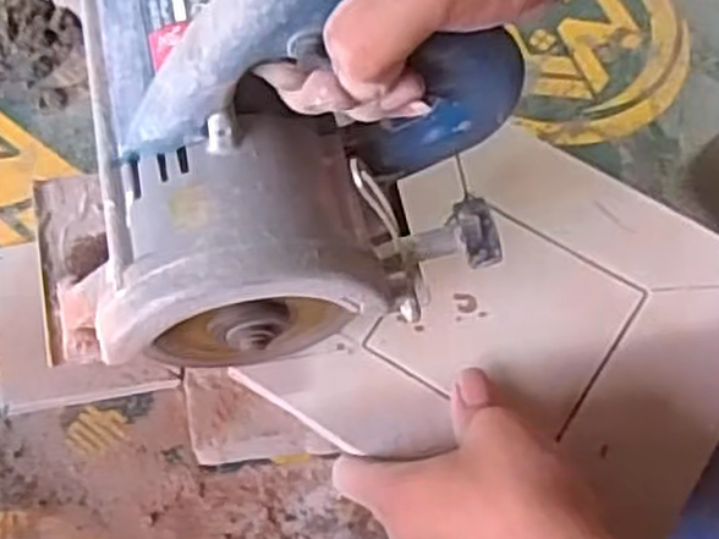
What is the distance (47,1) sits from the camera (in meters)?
0.595

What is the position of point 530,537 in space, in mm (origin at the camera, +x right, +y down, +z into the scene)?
(63, 101, 351)

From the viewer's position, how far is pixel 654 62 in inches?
23.77

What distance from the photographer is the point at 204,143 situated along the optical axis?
14.04 inches

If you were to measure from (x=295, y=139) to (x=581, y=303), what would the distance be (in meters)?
0.175

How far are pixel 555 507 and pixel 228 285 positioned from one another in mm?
149

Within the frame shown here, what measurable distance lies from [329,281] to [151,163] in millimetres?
84

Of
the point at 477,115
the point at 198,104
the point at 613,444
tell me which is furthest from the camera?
the point at 613,444

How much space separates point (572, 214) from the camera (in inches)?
19.10

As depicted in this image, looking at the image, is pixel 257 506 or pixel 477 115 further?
pixel 257 506

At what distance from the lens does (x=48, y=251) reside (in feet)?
1.390

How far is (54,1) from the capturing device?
0.593 meters

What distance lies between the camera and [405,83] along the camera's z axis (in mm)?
340

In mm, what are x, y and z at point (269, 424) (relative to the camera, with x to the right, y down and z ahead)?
(-44, 76, 445)

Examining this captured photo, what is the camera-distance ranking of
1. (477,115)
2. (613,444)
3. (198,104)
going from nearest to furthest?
1. (198,104)
2. (477,115)
3. (613,444)

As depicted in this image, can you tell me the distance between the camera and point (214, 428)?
44.1cm

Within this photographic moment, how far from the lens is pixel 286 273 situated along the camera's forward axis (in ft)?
1.127

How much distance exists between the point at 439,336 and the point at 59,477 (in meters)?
0.211

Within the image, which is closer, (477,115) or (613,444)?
(477,115)

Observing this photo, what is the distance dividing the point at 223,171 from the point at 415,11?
0.097 meters

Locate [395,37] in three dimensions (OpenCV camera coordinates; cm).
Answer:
(1.0, -7.2, 30.3)

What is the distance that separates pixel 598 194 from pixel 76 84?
321 millimetres
